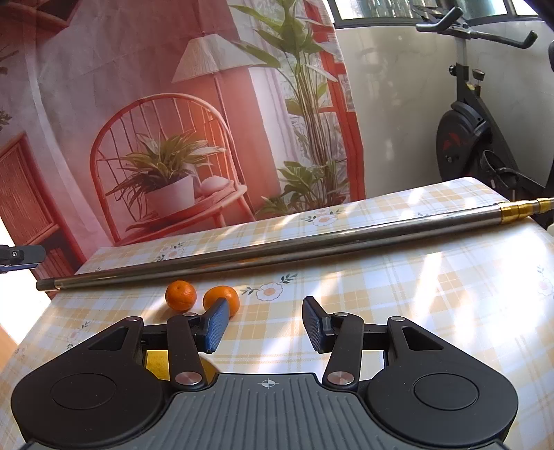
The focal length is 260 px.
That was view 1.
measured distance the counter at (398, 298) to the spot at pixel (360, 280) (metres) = 0.049
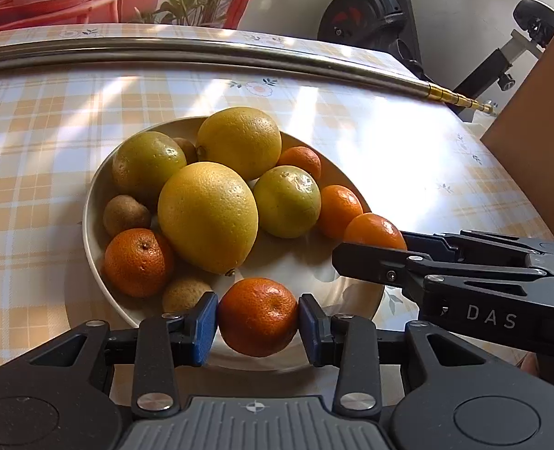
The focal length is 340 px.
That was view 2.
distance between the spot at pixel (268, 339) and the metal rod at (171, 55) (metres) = 0.326
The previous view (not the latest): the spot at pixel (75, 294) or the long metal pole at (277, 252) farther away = spot at pixel (75, 294)
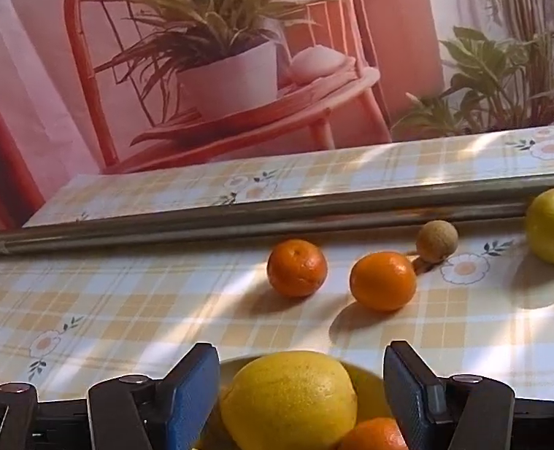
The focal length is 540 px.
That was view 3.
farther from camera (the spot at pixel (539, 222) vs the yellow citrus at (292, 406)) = spot at pixel (539, 222)
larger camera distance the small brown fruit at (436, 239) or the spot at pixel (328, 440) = small brown fruit at (436, 239)
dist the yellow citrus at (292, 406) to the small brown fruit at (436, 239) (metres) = 0.160
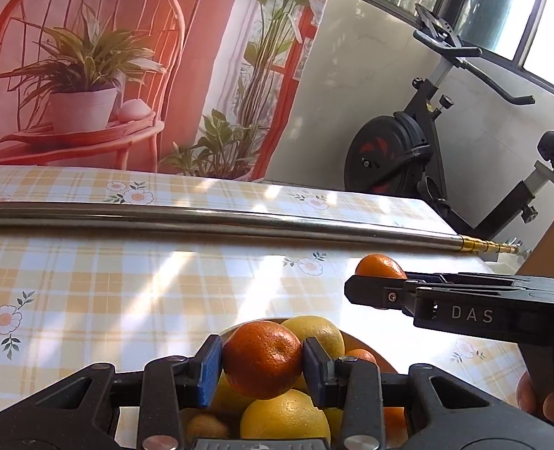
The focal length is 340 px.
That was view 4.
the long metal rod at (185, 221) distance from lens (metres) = 0.356
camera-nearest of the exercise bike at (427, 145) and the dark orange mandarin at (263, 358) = dark orange mandarin
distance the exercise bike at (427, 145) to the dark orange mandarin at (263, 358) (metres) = 1.230
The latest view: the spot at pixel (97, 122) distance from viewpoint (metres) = 0.573
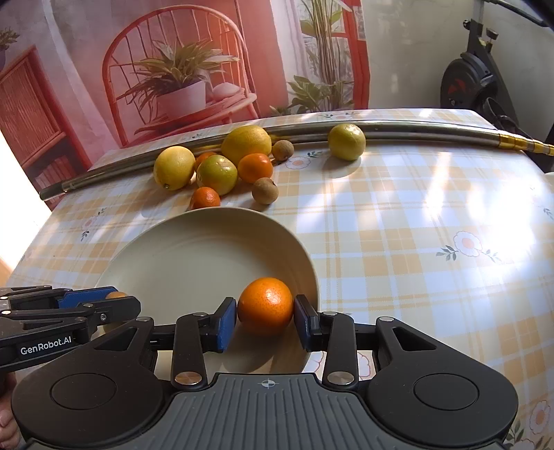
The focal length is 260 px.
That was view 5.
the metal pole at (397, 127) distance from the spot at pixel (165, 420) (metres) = 0.374
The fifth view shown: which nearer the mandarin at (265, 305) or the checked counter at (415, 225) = mandarin
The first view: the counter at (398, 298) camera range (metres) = 0.227
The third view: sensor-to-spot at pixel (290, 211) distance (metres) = 0.409
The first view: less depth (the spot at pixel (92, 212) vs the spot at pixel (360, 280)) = spot at pixel (360, 280)
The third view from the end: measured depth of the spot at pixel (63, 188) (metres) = 0.693
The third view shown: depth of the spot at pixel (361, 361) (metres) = 0.298
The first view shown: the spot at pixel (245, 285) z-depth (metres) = 0.316
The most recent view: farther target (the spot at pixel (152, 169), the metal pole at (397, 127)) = spot at pixel (152, 169)
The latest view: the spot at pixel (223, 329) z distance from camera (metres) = 0.102
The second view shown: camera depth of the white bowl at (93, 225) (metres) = 0.172
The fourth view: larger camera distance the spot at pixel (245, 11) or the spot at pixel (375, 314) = spot at pixel (245, 11)
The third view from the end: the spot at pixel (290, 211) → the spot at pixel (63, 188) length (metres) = 0.413
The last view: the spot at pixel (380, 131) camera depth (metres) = 0.301
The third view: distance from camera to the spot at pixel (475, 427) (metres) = 0.077
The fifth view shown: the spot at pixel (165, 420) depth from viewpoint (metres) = 0.042
